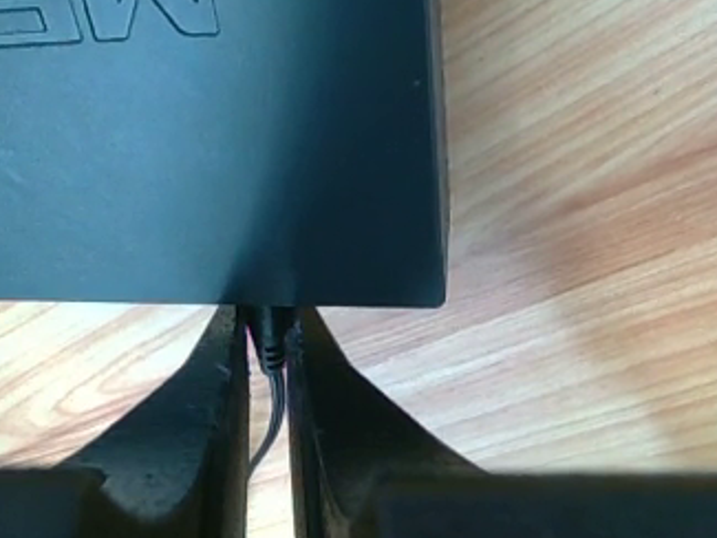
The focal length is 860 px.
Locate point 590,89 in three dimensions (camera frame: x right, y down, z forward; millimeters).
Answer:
(33, -26, 125)

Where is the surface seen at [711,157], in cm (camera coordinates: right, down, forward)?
(5.2, -1.7, 13.1)

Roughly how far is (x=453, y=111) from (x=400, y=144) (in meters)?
0.03

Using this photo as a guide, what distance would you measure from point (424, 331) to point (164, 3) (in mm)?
88

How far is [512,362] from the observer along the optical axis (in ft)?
0.54

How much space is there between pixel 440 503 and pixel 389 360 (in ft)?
0.44

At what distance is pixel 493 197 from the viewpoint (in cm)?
14.0

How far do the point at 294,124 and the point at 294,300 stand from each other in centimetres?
3.0

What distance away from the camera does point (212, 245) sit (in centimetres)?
11.5

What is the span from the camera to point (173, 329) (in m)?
0.17

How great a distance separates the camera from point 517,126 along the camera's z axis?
0.428 feet

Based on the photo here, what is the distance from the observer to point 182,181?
108 millimetres

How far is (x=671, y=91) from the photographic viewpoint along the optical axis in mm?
124

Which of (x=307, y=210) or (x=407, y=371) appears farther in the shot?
(x=407, y=371)

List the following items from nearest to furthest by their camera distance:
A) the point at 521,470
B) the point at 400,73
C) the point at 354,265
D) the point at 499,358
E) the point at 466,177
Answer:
the point at 400,73 < the point at 354,265 < the point at 466,177 < the point at 499,358 < the point at 521,470

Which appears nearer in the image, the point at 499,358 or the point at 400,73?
the point at 400,73

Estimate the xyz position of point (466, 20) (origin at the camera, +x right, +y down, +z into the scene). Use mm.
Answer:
(15, -35, 120)

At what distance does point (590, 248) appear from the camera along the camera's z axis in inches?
5.68

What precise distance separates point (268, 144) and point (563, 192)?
0.06 meters

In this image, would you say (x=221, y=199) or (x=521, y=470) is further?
(x=521, y=470)

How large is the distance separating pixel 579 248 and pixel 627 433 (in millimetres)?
48

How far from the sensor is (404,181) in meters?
0.11

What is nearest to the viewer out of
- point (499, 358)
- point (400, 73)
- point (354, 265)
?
point (400, 73)
